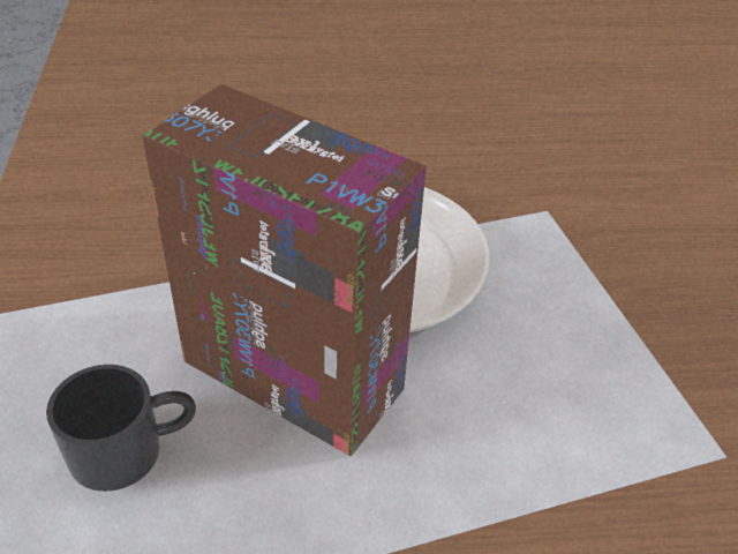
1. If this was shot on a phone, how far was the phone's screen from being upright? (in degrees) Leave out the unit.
44
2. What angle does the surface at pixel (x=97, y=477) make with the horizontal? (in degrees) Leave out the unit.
88
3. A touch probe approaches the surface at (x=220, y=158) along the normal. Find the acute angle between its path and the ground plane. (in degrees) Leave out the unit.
90
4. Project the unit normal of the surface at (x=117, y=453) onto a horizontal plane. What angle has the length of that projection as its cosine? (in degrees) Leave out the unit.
1
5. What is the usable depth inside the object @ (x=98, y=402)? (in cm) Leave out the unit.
5.6
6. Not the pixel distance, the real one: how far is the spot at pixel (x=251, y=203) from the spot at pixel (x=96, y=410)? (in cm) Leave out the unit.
24.7
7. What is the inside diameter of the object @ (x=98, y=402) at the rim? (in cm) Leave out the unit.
6.6
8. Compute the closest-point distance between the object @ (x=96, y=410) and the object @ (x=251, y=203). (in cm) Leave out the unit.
4.8
